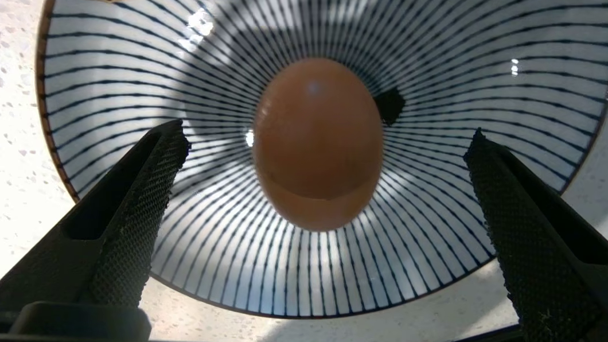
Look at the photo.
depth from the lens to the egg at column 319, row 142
roughly 10.8 cm
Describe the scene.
A brown egg sits in a white bowl with dark lines radiating from its center. The bowl rests on a pale speckled surface in bright light and shadow. Two black gripper fingers reach in from the left and right.
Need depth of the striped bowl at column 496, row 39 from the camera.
roughly 12.6 cm
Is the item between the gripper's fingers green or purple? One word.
Neither; brown.
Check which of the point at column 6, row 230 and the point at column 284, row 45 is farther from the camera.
the point at column 6, row 230
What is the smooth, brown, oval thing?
An egg.
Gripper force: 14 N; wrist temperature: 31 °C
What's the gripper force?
14 N.
